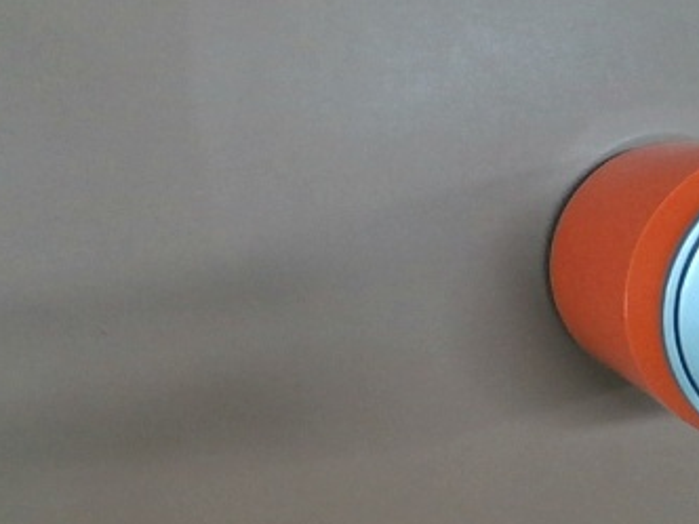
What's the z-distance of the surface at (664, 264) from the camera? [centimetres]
44.2

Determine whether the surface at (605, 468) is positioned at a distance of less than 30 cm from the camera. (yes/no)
No

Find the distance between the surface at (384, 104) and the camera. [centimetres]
61.9

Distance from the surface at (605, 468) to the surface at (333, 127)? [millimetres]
352

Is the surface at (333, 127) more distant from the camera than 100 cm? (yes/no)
No

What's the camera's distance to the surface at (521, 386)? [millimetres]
654

